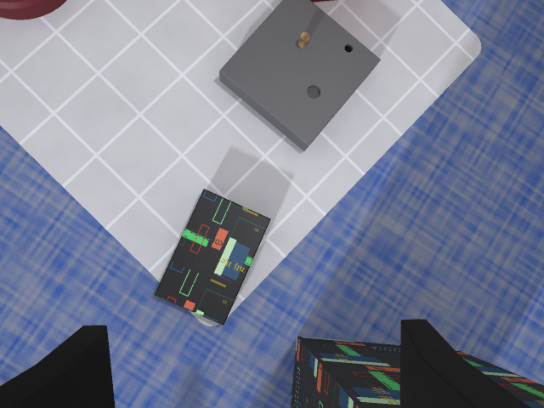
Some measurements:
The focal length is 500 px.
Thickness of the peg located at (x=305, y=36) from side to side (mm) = 6
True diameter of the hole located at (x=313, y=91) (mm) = 10
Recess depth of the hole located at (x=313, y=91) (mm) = 4
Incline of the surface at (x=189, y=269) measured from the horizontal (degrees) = 0
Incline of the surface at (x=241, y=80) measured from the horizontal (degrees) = 0
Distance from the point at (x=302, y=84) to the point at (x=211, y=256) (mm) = 141
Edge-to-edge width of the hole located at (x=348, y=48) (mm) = 6
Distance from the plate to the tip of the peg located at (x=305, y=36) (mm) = 13
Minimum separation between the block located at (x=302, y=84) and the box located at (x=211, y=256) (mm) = 60
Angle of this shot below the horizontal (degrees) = 82
